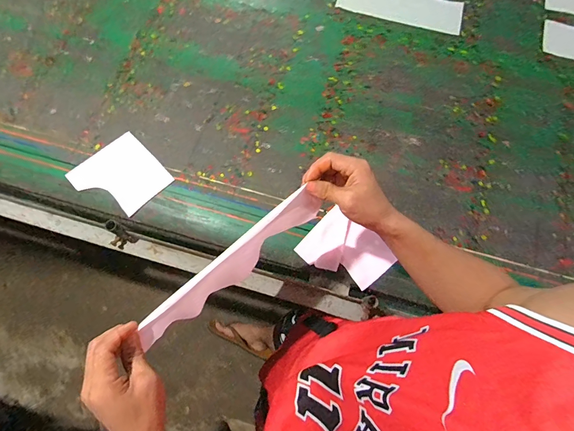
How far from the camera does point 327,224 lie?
2.074 feet

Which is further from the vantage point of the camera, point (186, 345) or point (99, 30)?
point (186, 345)

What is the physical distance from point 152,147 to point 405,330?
0.587m

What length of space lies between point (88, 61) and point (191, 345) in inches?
43.00

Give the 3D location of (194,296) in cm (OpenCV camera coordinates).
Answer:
(-12.5, 10.9, 44.7)

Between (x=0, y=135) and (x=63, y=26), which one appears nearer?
(x=0, y=135)

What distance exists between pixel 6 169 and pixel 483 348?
870mm

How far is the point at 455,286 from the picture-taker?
1.458 ft

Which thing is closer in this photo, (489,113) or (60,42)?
(489,113)

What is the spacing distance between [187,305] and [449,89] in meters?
0.710

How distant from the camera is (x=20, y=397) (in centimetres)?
137.6

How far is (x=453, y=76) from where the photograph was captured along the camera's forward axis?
2.513 feet

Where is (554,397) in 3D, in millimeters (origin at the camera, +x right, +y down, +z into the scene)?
(170, 115, 210)

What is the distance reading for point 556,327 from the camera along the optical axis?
0.247 metres

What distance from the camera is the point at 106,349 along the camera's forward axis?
340 millimetres

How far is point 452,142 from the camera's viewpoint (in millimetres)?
701

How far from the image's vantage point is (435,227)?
2.127ft

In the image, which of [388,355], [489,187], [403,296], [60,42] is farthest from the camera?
[60,42]

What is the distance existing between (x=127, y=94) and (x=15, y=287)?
4.294 feet

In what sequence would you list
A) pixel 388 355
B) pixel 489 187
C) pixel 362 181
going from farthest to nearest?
pixel 489 187 > pixel 362 181 > pixel 388 355

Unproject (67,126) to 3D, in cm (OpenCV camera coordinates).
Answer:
(-46.6, -18.8, 70.4)

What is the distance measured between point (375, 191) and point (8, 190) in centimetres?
73.0

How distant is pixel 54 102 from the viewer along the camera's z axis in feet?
2.382
